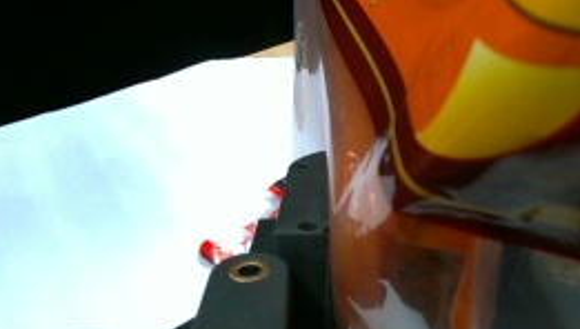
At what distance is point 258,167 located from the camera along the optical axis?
1.658 feet

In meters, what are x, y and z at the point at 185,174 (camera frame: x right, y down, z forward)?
(-0.104, 0.010, 0.504)

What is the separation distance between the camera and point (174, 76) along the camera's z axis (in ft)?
2.18

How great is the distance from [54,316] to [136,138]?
8.83 inches

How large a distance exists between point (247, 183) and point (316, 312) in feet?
1.35

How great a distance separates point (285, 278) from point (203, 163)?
0.45 meters

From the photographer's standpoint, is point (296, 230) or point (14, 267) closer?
point (296, 230)

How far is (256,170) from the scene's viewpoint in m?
0.50

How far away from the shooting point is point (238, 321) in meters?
0.06

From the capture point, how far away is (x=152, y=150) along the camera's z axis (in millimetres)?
539

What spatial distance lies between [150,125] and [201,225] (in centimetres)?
18.3

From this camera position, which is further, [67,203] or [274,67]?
[274,67]

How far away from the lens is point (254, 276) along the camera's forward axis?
0.07m

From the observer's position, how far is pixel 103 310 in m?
0.39

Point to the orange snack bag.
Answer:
[538,58]

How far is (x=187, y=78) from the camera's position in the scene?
65.6 centimetres

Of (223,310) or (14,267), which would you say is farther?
(14,267)

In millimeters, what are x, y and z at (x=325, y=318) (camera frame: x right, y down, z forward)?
(6, 24, 76)
